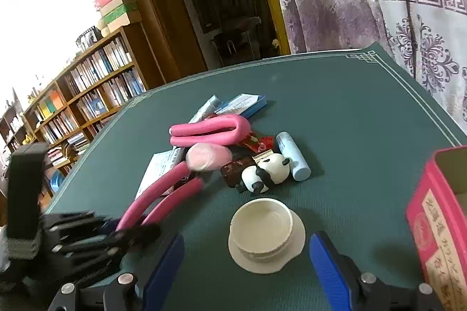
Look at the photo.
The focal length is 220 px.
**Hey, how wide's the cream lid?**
0.064 metres

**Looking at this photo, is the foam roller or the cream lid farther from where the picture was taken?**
the foam roller

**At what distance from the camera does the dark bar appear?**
0.224 metres

